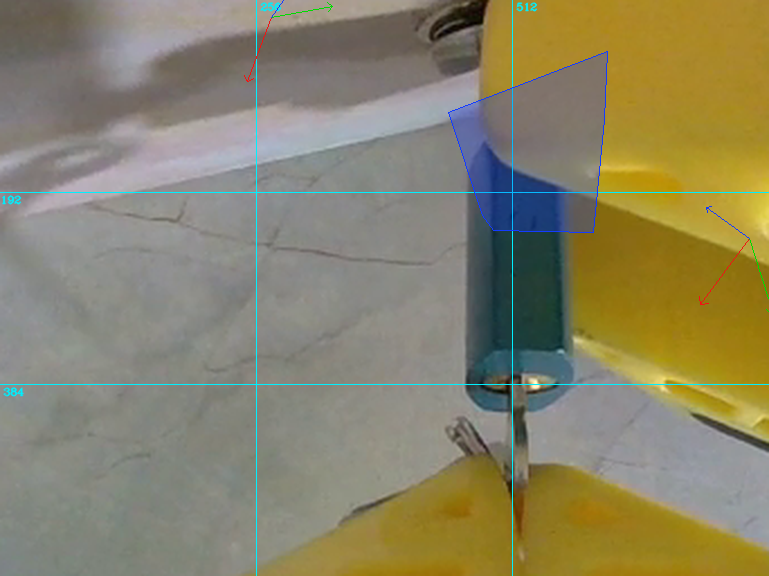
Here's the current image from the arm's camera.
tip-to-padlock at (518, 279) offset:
left by 0.000 meters, up by 0.024 meters, forward by 0.009 meters
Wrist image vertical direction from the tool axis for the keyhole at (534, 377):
up
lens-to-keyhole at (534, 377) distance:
0.092 meters
